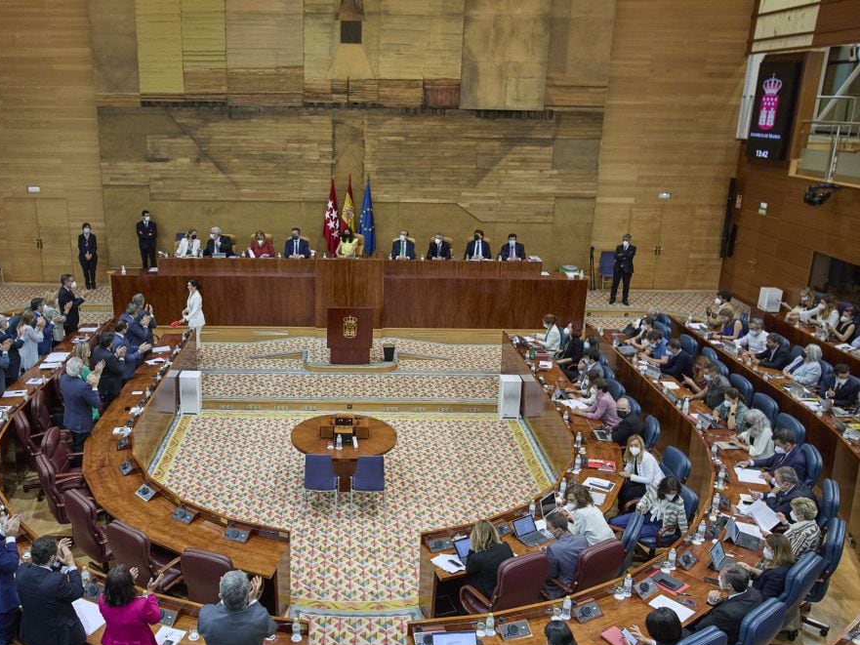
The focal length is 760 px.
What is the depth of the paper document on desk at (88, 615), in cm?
564.1
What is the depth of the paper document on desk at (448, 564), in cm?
667.2
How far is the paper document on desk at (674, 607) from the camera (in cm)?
583.2
